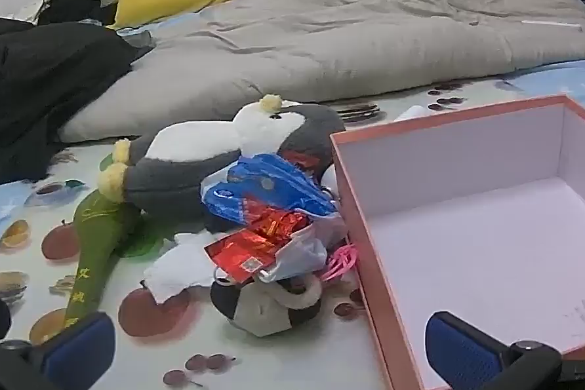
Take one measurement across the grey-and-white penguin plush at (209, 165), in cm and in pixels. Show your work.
True size ≈ 31.7 cm
Endpoints: (107, 197), (343, 125)
Size in pixels = √((343 - 107)² + (197 - 125)²) = 247 px
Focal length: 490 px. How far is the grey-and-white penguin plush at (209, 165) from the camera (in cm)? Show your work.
Distance = focal length · true size / size in pixels = 490 · 31.7 / 247 = 62.9 cm
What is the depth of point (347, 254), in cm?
45.8
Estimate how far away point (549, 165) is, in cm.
56.2
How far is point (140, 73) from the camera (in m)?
1.039
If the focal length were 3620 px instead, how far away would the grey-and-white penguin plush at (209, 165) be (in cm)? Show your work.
Distance = focal length · true size / size in pixels = 3620 · 31.7 / 247 = 464.6 cm
